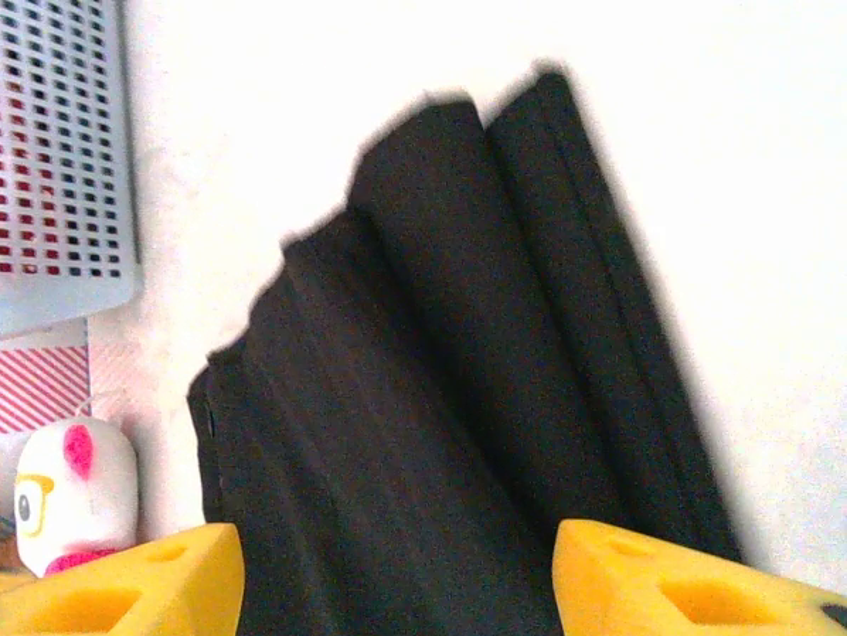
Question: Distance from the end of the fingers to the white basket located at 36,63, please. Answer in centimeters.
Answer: ~41.1 centimeters.

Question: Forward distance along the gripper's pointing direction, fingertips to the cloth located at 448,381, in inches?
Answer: ~2.5 inches.

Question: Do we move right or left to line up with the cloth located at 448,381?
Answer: Right.

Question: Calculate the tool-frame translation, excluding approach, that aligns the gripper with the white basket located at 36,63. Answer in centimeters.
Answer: Left 23.1 centimeters, up 7.7 centimeters.

